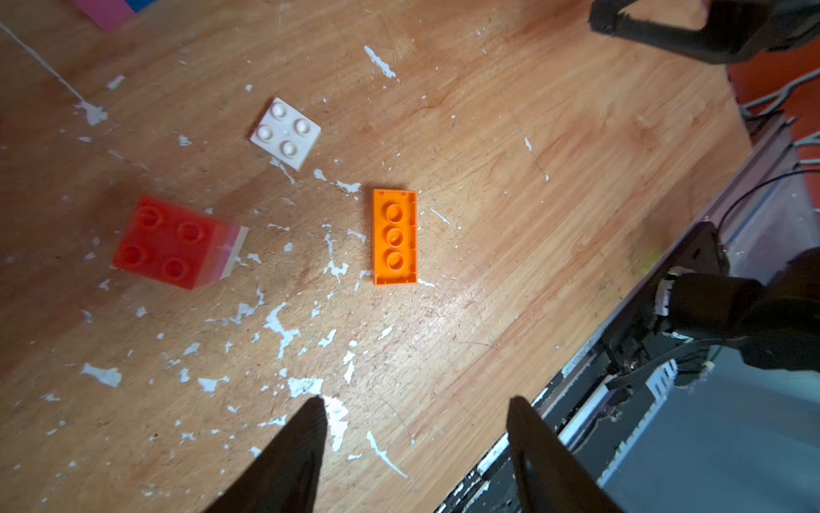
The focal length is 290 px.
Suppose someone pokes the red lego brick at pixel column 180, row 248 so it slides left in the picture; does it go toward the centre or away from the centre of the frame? away from the centre
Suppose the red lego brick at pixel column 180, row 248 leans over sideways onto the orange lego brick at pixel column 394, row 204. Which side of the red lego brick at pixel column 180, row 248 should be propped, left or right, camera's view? right
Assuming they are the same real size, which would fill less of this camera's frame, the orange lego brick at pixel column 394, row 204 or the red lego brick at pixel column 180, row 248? the orange lego brick
